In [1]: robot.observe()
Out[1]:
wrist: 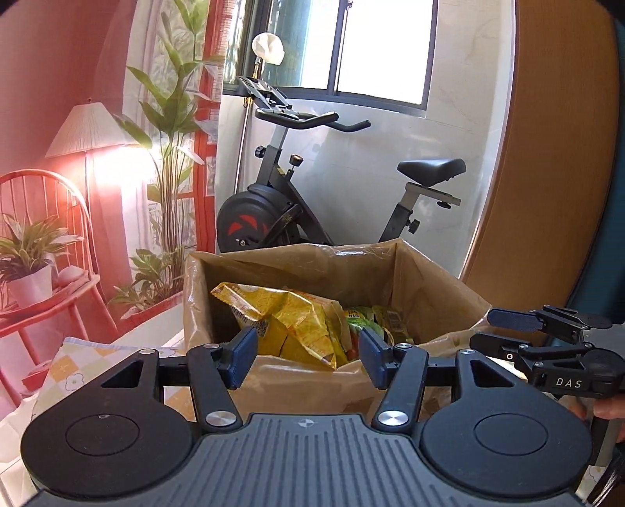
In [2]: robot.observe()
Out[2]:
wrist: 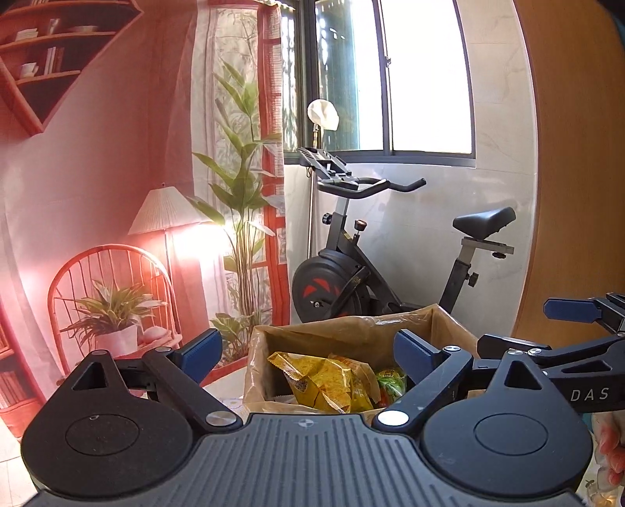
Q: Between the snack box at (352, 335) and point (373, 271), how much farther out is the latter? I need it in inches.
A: about 31.2 inches
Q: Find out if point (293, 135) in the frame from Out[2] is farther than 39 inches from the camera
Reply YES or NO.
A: YES
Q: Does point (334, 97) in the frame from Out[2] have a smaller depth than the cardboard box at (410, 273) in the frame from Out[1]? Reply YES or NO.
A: NO
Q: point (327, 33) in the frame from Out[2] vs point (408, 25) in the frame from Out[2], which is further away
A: point (327, 33) in the frame from Out[2]
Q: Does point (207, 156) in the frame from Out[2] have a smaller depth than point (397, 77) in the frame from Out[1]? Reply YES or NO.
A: YES
